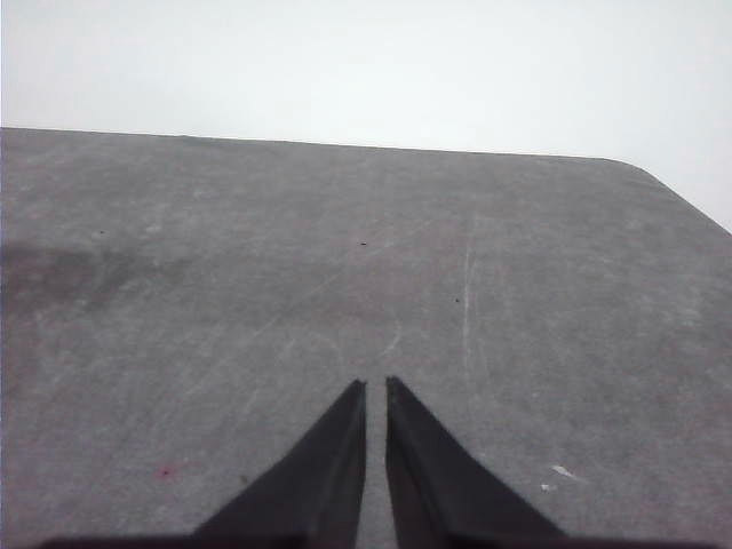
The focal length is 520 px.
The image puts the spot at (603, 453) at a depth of 27.2 centimeters.
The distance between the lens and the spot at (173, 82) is 66.8 centimeters.
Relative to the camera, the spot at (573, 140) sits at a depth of 70.2 centimeters.
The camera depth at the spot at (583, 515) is 24.1 centimeters.
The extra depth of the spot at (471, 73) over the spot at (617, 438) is 38.0 centimeters.
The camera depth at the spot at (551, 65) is 65.4 centimeters.
